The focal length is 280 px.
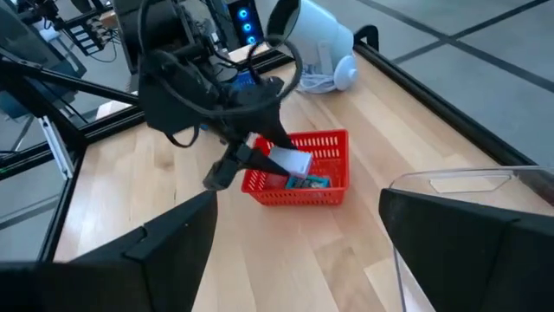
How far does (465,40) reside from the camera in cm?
202.0

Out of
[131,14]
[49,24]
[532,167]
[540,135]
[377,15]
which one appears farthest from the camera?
[377,15]

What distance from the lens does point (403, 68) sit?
77.89 inches

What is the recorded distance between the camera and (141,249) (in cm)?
6.2

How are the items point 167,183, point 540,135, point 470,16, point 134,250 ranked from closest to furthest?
point 134,250, point 167,183, point 540,135, point 470,16

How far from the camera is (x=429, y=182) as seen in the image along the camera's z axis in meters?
0.40

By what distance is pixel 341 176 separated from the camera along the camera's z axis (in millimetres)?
438

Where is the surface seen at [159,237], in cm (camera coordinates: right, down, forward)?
(-2.8, 2.0, 6.8)

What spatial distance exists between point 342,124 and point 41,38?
8.054ft

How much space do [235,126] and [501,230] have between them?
0.996 ft

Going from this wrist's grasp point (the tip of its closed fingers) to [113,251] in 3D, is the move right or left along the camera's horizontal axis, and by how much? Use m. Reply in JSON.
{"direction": "left", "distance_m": 0.046}

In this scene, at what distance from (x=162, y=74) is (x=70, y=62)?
257.1 cm

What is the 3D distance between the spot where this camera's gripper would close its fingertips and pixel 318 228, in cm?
30.6

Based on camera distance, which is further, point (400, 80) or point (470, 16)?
point (470, 16)

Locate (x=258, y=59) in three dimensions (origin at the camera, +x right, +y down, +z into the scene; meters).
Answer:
(-0.047, -0.253, 0.748)

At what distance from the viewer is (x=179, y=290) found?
0.07 m

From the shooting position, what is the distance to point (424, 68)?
1921 mm

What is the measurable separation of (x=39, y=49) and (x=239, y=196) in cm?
240.6

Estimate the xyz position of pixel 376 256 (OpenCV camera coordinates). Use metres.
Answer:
(0.127, 0.128, 0.353)

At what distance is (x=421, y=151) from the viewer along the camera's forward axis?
1.441 feet

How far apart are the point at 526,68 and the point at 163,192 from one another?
2.15m

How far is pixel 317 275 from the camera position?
1.169ft

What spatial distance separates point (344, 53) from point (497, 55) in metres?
1.89

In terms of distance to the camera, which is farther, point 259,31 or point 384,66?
point 259,31

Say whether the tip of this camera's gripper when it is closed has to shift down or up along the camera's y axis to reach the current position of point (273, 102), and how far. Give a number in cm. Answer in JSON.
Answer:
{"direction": "up", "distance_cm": 7.5}

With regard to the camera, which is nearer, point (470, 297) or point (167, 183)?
point (470, 297)

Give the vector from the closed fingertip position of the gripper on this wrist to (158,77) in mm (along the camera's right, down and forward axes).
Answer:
(-119, -90, 150)
